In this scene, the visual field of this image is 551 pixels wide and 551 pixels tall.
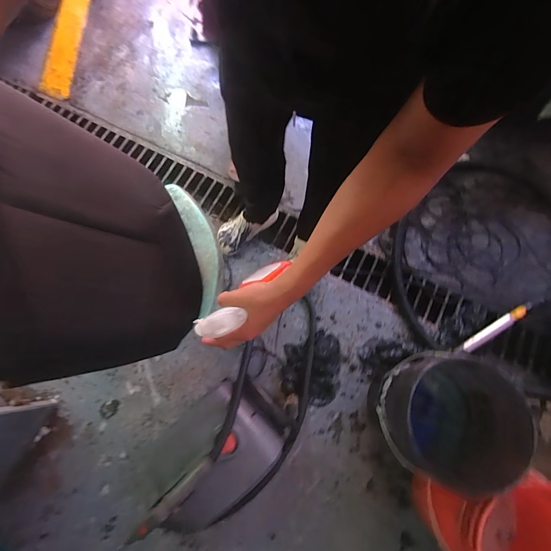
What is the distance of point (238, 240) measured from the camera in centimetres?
126.4

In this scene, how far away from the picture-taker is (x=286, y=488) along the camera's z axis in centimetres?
101.0

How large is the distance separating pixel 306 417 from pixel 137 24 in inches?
85.98

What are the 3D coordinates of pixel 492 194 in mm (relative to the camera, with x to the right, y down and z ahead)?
(1047, -392, 1480)

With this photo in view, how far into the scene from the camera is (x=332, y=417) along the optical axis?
3.611 feet

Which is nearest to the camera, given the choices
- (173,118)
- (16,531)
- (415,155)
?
(415,155)

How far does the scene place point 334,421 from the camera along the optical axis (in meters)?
1.099

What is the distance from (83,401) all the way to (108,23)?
6.464 ft

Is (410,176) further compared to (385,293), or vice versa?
(385,293)

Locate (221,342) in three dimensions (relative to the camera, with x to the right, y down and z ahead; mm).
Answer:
(-85, 105, 480)

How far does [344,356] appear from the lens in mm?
1176

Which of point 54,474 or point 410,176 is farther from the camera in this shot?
point 54,474

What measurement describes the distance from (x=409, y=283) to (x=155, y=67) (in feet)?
5.476

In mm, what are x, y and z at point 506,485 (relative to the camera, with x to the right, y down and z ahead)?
(548, 498, 726)

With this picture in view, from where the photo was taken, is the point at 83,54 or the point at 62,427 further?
the point at 83,54

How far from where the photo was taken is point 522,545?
0.821 meters

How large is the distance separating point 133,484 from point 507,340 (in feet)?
4.812

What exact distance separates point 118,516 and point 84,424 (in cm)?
32.4

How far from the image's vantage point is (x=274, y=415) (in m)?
0.941

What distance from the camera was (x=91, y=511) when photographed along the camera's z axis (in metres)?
1.018

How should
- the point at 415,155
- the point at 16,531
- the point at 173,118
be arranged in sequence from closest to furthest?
the point at 415,155 < the point at 16,531 < the point at 173,118

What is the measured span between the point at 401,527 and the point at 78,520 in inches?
42.48

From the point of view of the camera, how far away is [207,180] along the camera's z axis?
1425 millimetres
